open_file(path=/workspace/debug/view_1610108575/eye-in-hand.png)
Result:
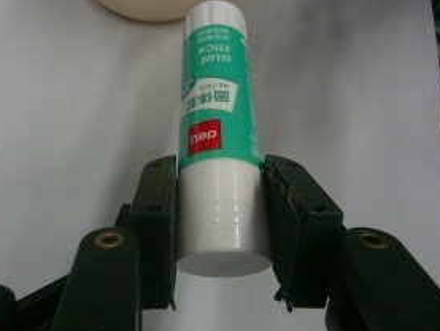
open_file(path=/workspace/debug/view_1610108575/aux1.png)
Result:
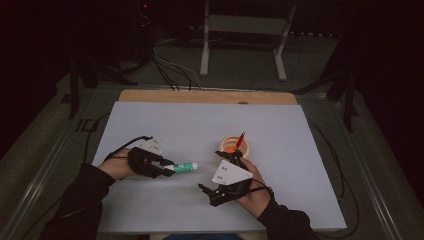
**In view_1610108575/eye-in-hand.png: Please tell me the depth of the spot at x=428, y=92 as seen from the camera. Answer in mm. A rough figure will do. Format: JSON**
{"result_mm": 257}

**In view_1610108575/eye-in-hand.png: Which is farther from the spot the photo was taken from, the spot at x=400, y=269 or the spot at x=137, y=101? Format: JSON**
{"result": "spot at x=137, y=101"}

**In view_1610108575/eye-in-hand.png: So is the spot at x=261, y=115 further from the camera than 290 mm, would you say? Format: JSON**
{"result": false}

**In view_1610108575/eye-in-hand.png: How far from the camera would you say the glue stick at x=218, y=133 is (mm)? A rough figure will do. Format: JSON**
{"result_mm": 85}

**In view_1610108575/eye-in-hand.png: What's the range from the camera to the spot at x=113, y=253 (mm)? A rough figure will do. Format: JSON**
{"result_mm": 63}

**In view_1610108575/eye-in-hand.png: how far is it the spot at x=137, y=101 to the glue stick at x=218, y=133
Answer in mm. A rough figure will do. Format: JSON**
{"result_mm": 139}

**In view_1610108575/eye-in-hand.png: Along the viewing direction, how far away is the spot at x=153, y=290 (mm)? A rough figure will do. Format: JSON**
{"result_mm": 74}

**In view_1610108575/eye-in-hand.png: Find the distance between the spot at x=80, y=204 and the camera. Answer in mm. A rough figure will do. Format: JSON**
{"result_mm": 176}

